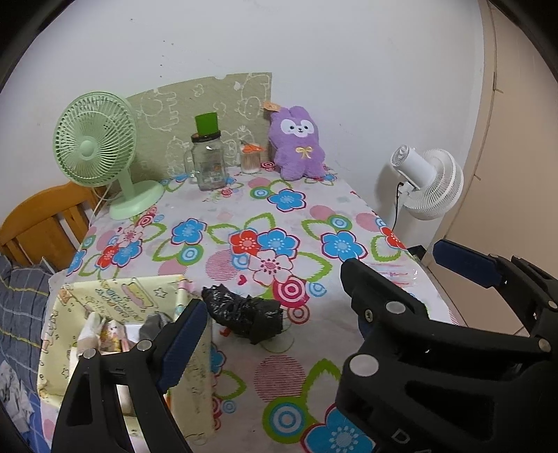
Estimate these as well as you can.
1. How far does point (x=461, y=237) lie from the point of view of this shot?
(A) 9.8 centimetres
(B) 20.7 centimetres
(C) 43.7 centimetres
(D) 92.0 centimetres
D
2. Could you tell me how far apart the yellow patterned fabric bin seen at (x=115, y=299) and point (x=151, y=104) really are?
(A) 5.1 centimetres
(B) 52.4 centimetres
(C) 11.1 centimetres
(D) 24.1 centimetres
B
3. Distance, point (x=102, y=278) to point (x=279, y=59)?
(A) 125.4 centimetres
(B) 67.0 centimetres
B
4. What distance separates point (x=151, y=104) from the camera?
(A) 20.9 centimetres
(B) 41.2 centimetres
B
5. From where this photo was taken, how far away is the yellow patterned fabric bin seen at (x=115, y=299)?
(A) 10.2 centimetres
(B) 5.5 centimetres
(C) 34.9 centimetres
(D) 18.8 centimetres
D
